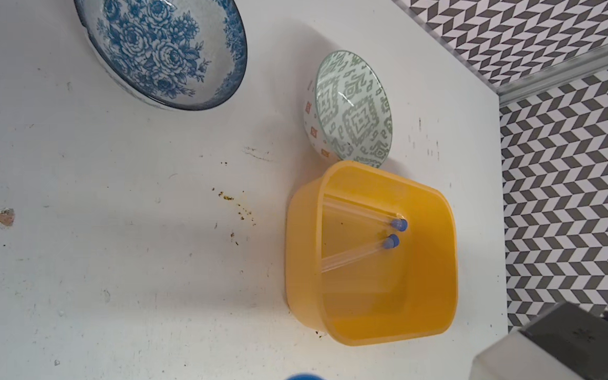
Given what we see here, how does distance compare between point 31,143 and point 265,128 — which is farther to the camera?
point 265,128

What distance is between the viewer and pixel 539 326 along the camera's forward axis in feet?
0.40

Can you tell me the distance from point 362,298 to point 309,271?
0.15m

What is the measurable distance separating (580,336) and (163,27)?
1.051ft

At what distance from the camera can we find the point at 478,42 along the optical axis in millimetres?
701

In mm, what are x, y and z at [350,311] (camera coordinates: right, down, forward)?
(56, 139, 418)

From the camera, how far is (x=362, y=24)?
534 millimetres

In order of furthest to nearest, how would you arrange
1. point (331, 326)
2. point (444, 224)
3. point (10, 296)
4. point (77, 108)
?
point (444, 224)
point (331, 326)
point (77, 108)
point (10, 296)

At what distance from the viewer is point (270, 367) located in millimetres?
333

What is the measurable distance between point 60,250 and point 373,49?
46.9 centimetres

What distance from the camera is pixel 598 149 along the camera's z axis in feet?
2.33

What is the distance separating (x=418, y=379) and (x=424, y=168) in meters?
0.30

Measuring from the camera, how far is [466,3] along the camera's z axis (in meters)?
0.62

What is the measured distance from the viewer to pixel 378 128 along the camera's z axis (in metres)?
0.43

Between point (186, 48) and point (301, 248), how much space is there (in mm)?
194

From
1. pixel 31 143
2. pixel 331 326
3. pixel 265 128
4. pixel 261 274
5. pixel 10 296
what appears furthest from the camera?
pixel 265 128

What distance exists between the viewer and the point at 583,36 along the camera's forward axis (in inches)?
27.57

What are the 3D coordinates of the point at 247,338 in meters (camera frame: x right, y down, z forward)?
(-0.054, 0.134, 0.322)

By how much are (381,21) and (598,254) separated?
56.6cm

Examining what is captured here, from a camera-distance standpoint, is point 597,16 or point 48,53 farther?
point 597,16

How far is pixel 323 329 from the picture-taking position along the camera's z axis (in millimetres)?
315

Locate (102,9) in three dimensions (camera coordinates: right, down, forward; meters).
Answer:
(-0.147, -0.121, 0.260)
